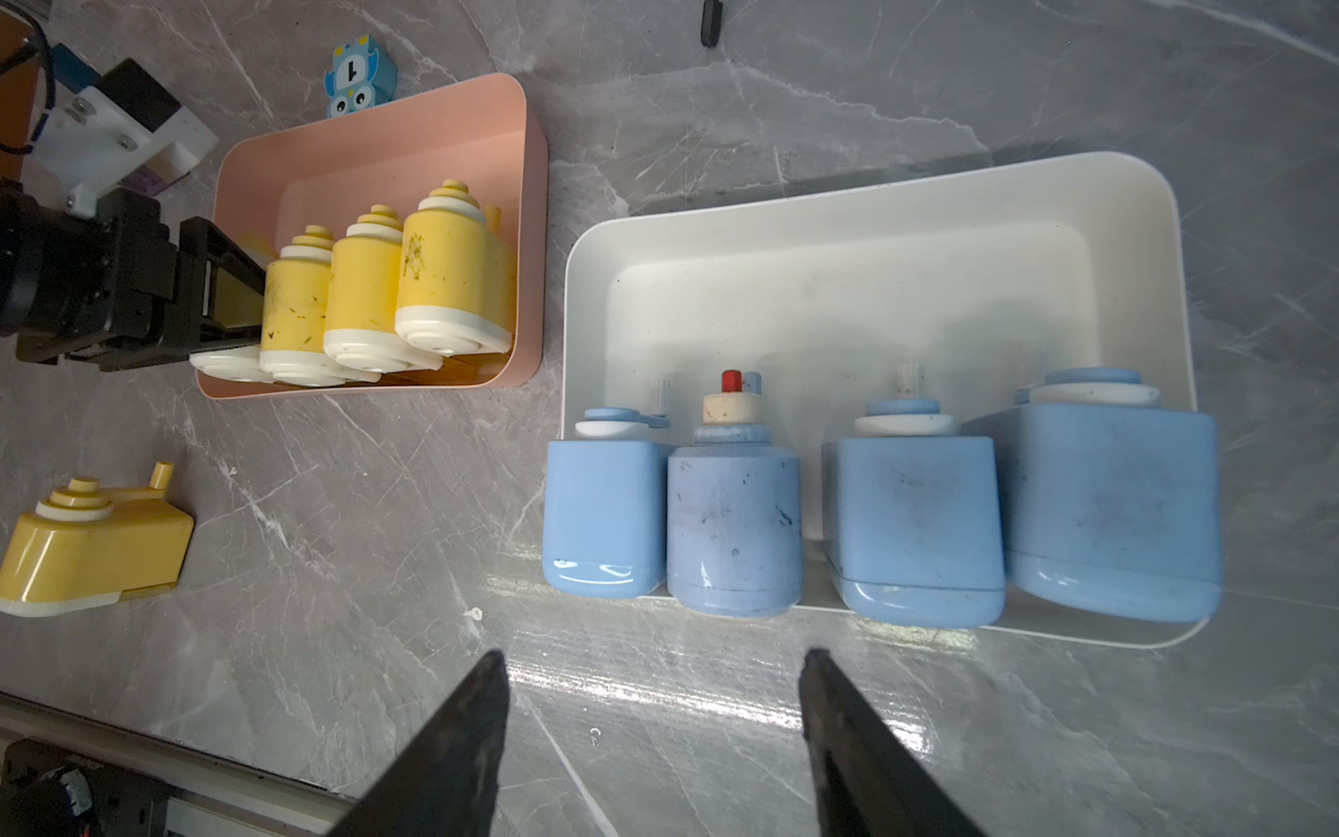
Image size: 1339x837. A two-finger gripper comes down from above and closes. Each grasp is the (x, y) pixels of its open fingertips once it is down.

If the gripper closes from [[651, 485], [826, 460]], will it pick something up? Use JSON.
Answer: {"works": true}

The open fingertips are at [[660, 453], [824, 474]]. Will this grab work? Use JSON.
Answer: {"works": true}

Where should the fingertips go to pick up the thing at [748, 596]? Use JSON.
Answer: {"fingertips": [[655, 483], [826, 484]]}

